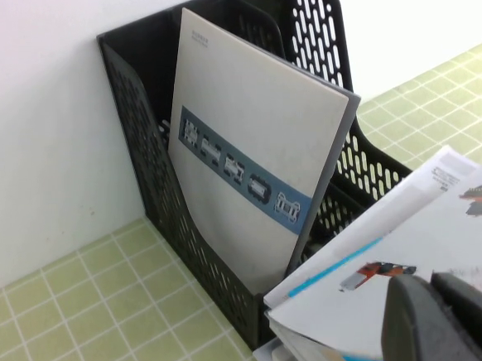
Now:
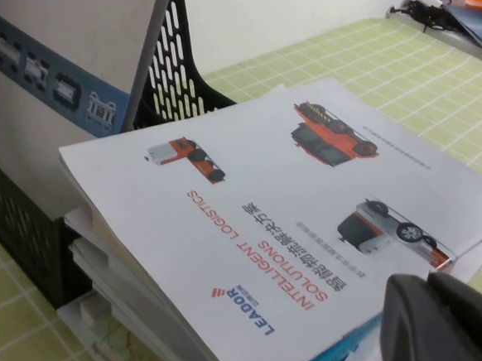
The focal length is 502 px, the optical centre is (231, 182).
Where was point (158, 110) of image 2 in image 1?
hidden
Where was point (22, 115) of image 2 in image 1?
[222, 198]
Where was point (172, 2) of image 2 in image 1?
[337, 76]
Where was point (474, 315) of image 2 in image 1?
on the gripper
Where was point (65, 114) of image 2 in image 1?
[257, 205]
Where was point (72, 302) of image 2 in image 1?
[263, 346]
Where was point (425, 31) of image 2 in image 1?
out of view
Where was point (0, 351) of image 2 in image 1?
out of view
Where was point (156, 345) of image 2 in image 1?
out of view
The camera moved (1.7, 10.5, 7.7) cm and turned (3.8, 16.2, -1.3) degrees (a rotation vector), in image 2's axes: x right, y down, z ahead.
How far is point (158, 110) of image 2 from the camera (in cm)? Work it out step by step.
Match in image 1: hidden, so can't triangulate
Estimated depth ≈ 61.1 cm
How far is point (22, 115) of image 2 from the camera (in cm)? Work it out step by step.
Match in image 1: (222, 198)
Lens distortion: small
Corrected for the turn = (222, 198) rotated by (-3.8, -16.2, 1.3) degrees = (74, 231)
Disparity in y = 231 - 115 = 116 px
Pixels from centre = 231 - 182 = 49 px
Depth = (focal length × move down - pixels from centre × move ahead) / disparity = (502 × 10.5 - 49 × 7.7) / 116 = (5271 - 377.3) / 116 = 4893.7 / 116 = 42.2 cm
